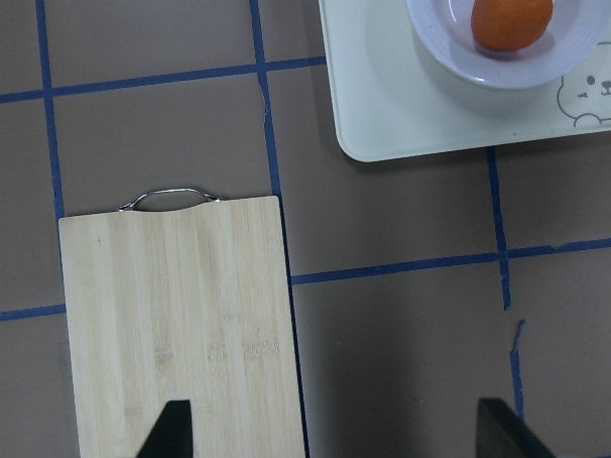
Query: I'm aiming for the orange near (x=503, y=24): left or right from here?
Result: right
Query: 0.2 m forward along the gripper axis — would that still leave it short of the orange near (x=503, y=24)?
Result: Yes
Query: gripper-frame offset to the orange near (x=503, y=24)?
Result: 0.188 m right, 0.235 m up and 0.321 m forward
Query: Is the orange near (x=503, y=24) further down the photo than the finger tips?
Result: No
